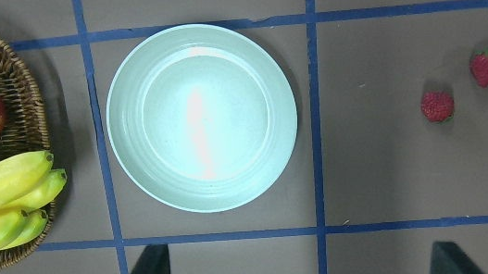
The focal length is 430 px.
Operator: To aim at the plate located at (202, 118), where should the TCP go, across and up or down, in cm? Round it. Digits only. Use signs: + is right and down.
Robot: -9, -1
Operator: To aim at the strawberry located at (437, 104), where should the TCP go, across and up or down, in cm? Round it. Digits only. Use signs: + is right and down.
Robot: 15, -2
